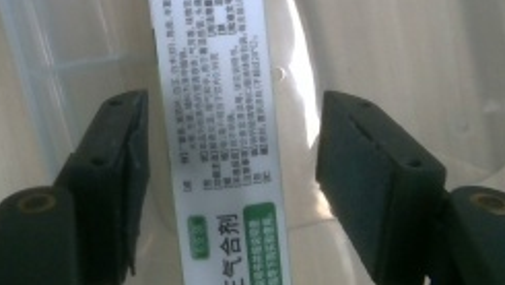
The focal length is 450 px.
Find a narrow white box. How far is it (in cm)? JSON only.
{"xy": [215, 54], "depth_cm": 10.9}
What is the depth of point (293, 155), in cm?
21.3
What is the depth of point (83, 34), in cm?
20.4
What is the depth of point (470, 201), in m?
0.067
